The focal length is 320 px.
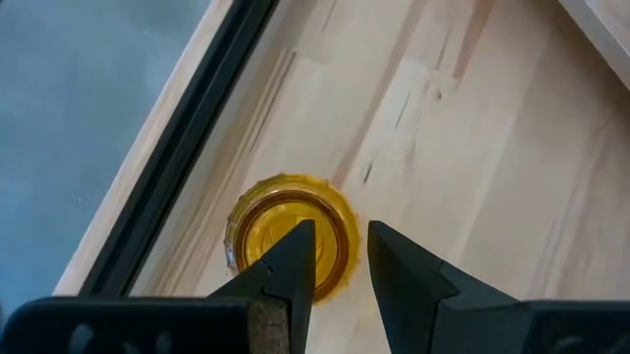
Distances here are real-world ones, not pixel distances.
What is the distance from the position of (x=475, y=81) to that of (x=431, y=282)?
190 millimetres

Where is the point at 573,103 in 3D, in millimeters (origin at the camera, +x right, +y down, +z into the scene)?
(171, -51, 210)

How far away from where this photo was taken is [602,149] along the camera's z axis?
0.207 meters

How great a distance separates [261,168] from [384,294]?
5.30 inches

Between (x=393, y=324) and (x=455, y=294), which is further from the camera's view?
(x=393, y=324)

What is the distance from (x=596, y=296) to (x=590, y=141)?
3.91 inches

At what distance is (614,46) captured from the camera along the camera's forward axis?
0.571ft

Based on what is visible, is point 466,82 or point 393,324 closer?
point 393,324

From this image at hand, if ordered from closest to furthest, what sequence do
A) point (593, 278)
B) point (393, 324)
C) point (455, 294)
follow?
point (455, 294)
point (393, 324)
point (593, 278)

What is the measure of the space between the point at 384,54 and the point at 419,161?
0.076m

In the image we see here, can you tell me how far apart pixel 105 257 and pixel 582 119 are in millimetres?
312

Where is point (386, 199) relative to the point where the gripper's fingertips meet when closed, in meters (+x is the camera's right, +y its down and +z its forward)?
(0.034, -0.007, 0.096)

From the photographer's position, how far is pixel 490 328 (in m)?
0.046

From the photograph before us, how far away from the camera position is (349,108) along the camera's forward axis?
0.210 metres

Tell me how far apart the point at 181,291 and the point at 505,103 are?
0.243 m

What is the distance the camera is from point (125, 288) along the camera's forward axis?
19.0 centimetres

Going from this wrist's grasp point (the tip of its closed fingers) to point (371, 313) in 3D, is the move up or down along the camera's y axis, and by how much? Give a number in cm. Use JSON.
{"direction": "down", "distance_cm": 6.4}

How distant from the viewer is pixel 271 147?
8.19 inches

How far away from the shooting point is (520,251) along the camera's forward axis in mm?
201

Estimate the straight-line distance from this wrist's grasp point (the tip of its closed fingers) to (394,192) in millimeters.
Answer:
105

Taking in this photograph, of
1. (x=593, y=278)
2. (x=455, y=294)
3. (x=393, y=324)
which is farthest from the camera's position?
(x=593, y=278)

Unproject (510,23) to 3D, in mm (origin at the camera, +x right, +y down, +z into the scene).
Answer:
(132, -107, 216)

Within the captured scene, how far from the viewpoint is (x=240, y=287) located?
0.204 ft

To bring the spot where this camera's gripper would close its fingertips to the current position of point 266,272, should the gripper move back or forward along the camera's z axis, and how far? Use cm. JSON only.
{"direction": "back", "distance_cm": 4.2}

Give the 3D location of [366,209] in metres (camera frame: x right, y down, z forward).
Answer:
(0.032, 0.019, 0.205)

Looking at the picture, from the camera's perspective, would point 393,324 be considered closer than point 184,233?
Yes

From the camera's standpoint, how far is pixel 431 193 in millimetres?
205
